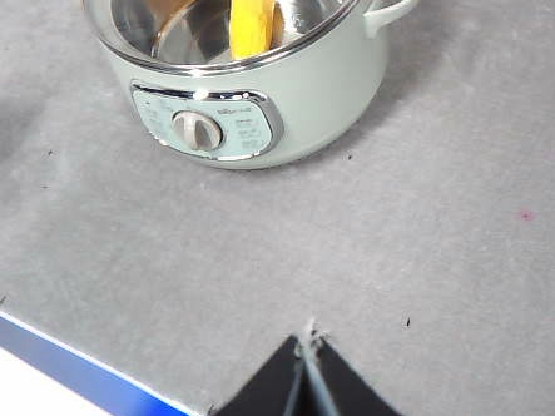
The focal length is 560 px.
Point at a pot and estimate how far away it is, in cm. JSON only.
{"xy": [263, 109], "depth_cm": 42.6}
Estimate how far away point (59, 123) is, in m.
0.58
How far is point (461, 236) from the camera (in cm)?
45.8
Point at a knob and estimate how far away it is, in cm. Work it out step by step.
Position in the image: (196, 128)
Edges: (174, 130), (221, 130)
Size in pixels = 221 - 174 = 47 px
True size ≈ 3.9 cm
Depth = focal length · true size / size in pixels = 560 · 3.9 / 47 = 46.5 cm
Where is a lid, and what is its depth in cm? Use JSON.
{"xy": [157, 1], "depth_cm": 52.4}
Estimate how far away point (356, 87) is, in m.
0.47
